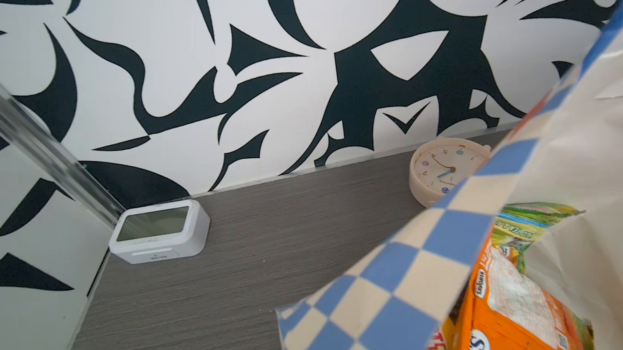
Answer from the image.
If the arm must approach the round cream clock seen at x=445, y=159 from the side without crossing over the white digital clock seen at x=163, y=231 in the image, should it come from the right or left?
right

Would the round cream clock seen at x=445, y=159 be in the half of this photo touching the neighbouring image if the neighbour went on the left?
no

